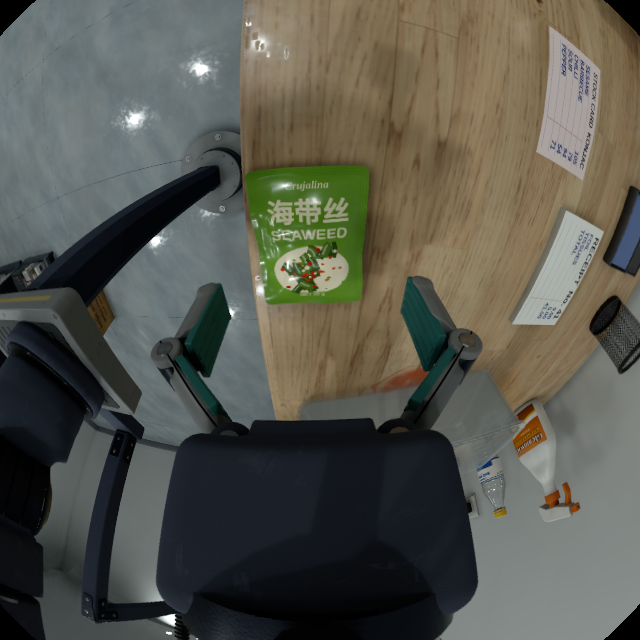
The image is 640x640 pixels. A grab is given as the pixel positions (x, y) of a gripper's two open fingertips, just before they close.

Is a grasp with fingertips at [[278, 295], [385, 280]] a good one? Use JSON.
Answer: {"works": false, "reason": "finger_hits_object"}

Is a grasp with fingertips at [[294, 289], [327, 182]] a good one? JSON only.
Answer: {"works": false, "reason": "too_narrow"}

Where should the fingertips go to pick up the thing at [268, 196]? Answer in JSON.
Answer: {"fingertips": [[249, 244], [371, 239]]}

